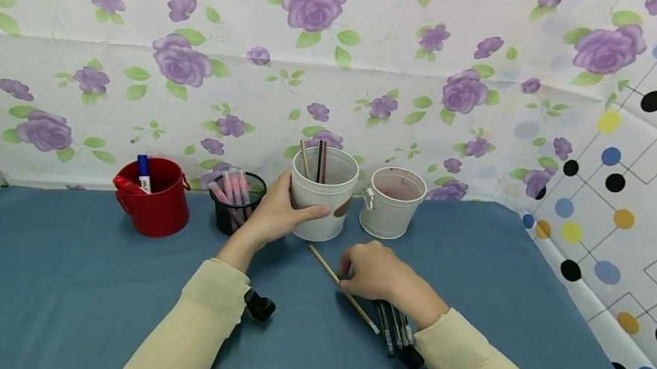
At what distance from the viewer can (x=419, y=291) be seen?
1.404 ft

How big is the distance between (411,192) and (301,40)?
0.35m

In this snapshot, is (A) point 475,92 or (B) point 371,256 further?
(A) point 475,92

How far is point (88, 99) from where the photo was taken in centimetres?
53.5

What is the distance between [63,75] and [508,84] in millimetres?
698

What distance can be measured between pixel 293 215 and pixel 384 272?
15.8 centimetres

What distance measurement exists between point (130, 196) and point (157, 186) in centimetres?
5.3

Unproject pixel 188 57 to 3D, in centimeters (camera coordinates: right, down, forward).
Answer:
(-20.8, -20.8, 52.7)

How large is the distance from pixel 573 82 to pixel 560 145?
0.12m

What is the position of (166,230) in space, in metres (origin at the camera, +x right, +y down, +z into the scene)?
(-0.272, 0.085, 0.597)

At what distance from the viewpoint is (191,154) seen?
0.63 m

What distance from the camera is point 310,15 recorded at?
509 mm

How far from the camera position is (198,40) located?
510 millimetres

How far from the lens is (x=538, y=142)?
0.69 metres

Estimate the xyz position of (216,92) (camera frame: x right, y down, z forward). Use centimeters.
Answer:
(-17.8, -16.2, 56.7)

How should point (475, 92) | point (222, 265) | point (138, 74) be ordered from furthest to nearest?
point (475, 92), point (138, 74), point (222, 265)

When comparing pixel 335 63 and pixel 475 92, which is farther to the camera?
pixel 475 92

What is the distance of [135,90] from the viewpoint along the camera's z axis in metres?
0.54

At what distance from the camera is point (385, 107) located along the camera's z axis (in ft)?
2.03

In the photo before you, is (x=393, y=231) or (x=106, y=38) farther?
(x=393, y=231)

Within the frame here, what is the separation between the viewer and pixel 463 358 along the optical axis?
0.38 meters

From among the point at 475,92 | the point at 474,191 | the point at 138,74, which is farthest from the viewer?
the point at 474,191

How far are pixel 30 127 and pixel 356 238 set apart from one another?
57.1cm
